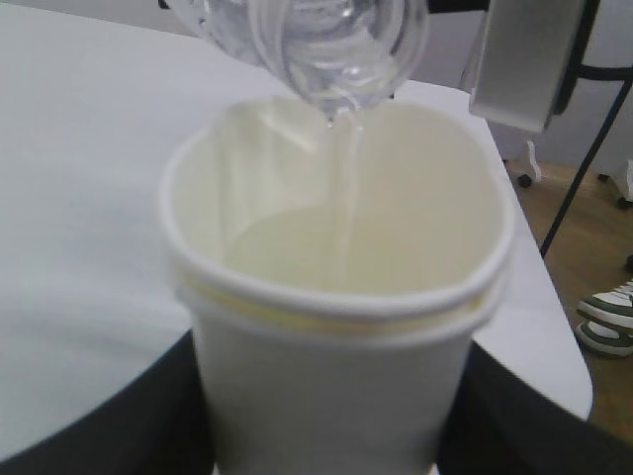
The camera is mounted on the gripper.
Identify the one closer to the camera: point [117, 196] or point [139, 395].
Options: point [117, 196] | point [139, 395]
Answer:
point [139, 395]
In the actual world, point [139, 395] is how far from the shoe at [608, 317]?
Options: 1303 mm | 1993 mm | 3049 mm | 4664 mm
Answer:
1303 mm
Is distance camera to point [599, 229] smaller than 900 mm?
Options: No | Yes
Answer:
No
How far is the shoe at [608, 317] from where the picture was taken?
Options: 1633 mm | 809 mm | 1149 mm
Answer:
1149 mm
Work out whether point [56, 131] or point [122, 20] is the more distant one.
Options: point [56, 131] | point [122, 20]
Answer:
point [122, 20]
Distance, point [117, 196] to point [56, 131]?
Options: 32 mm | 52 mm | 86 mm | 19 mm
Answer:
86 mm
